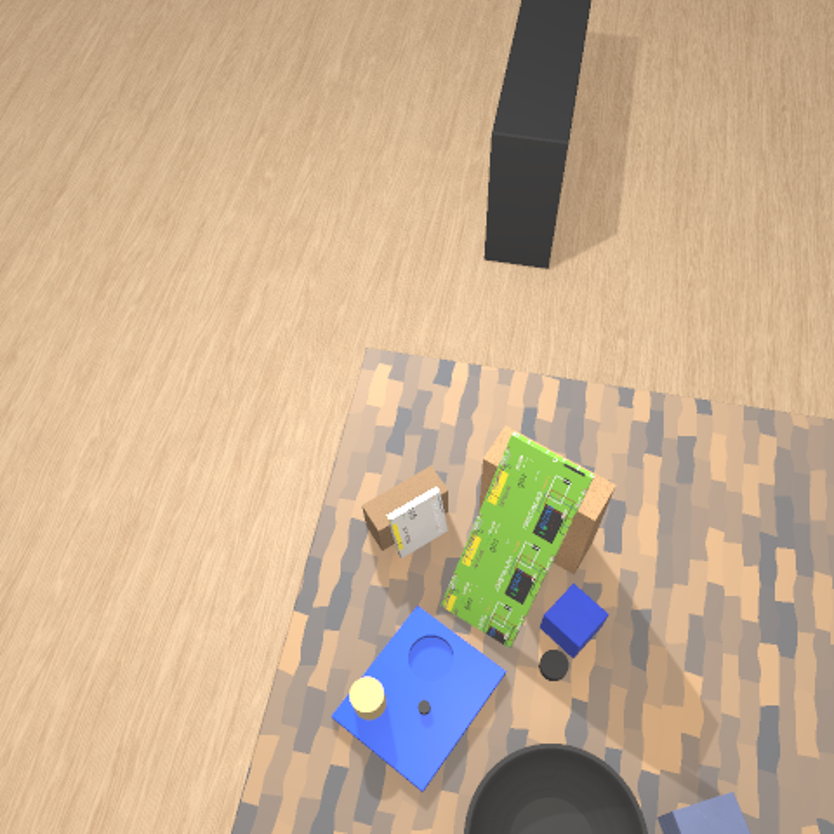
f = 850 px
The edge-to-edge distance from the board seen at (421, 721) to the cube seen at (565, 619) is 5.9 cm.
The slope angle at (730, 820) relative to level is 0 deg.
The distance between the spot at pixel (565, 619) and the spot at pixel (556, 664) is 4.9 cm.
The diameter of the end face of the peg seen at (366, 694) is 3.3 cm.
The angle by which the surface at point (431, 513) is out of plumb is 12 deg.
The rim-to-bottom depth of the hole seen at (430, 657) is 0.9 cm.
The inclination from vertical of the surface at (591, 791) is 60 deg.
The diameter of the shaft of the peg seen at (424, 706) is 1.2 cm.
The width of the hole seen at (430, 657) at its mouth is 4.6 cm.
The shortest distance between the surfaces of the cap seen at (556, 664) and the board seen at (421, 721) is 3.4 cm.
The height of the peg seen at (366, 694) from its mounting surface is 3.9 cm.
